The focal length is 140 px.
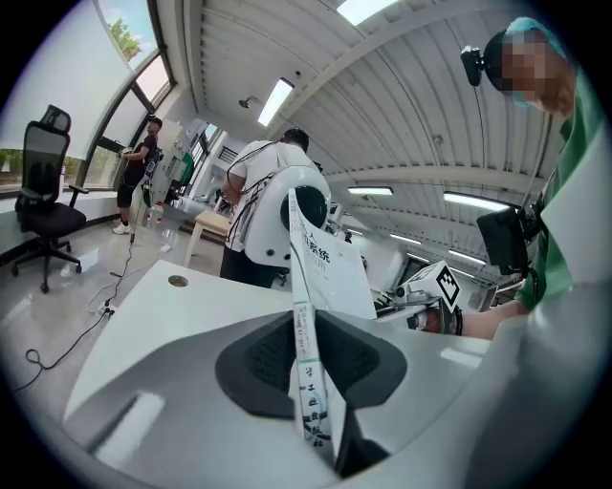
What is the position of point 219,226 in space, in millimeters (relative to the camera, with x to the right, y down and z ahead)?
(-806, -149, 1258)

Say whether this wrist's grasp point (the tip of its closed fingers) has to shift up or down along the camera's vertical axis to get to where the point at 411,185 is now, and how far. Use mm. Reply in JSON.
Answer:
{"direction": "up", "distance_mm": 1182}

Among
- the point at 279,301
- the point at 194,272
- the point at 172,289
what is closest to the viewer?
the point at 172,289

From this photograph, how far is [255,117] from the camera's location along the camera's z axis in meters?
2.362

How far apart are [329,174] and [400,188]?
6.170ft

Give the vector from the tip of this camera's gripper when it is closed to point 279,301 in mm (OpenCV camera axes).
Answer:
(-99, 168, 405)

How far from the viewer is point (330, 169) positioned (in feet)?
11.351

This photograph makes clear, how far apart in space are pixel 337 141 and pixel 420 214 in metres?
2.828

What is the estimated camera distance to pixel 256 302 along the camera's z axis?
1.451ft

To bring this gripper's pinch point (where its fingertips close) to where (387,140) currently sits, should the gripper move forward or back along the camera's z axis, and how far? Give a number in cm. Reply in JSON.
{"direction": "forward", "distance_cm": 160.0}

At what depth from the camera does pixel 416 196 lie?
8.458ft

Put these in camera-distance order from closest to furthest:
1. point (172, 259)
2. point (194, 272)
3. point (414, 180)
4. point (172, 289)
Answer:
point (172, 289) → point (194, 272) → point (172, 259) → point (414, 180)

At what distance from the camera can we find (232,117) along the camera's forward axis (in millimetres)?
2546

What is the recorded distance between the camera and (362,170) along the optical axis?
2783mm

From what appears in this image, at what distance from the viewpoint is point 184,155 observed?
224.8cm

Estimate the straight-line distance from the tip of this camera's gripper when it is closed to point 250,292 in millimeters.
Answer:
437

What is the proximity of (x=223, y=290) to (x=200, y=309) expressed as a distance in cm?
12.3

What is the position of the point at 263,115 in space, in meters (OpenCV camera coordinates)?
(-0.635, -2.003, 1.780)

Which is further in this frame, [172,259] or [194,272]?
[172,259]

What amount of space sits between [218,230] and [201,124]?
13.245ft

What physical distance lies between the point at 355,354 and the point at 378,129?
247.9cm

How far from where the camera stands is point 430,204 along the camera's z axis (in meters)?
2.524

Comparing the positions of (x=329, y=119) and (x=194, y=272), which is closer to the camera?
(x=194, y=272)

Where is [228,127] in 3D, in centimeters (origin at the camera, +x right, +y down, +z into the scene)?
(-184.9, -281.1, 271.8)

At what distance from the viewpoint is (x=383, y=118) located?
1.376m

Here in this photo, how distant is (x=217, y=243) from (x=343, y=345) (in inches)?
134.37

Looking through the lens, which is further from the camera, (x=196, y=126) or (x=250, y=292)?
(x=196, y=126)
